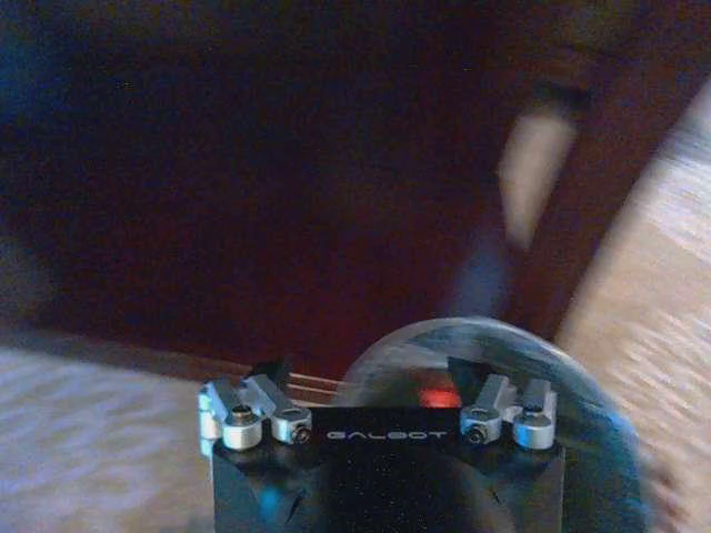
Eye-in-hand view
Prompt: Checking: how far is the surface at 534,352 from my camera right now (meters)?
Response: approximately 0.366 meters

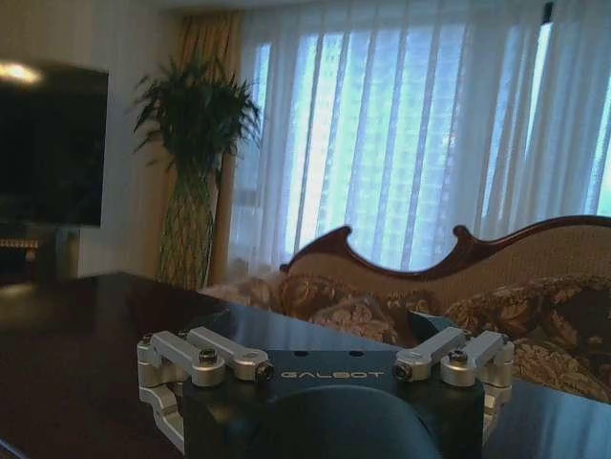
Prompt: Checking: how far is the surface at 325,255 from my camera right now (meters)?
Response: approximately 1.945 meters

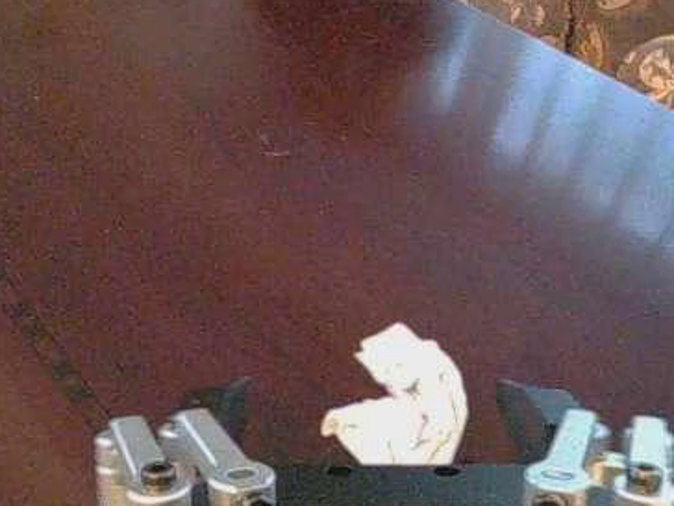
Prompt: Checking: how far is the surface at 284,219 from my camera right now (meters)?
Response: approximately 0.303 meters

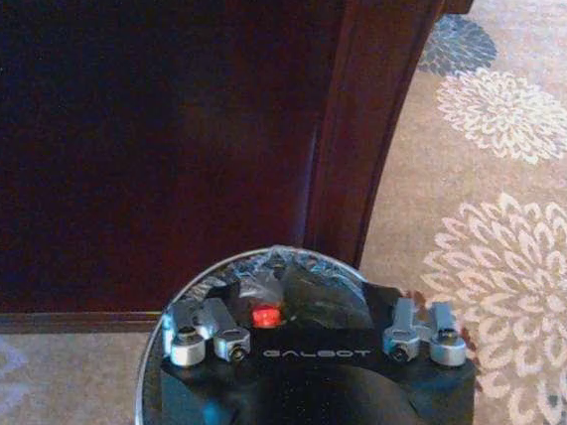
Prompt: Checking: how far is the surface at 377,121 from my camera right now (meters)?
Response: approximately 0.356 meters

